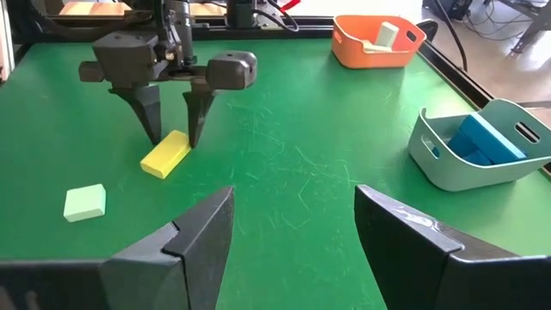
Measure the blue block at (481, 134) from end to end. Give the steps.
Real span ≈ 7.1 cm
Opposite edges: (464, 119), (512, 161)
Span in pixels = √((512 − 464)² + (161 − 119)²) = 64 px
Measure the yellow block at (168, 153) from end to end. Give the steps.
Real span ≈ 6.0 cm
Opposite edges: (149, 172), (186, 136)
Span in pixels = √((186 − 149)² + (172 − 136)²) = 52 px
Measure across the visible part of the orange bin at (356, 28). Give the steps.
Real span ≈ 15.6 cm
Opposite edges: (332, 42), (423, 42)
Span in pixels = 423 − 332 = 91 px
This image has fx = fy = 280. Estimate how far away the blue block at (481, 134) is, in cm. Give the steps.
Distance from the camera = focal length × real span / span in pixels = 280 × 7.1 / 64 = 31.1 cm
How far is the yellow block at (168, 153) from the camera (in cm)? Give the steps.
Distance from the camera = focal length × real span / span in pixels = 280 × 6.0 / 52 = 32.3 cm
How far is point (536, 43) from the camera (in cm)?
267.9
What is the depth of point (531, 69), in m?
2.32
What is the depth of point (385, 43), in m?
0.51
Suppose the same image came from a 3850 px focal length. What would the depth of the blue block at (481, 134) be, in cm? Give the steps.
Distance from the camera = focal length × real span / span in pixels = 3850 × 7.1 / 64 = 427.1 cm
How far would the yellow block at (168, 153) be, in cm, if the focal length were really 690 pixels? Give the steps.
Distance from the camera = focal length × real span / span in pixels = 690 × 6.0 / 52 = 79.6 cm
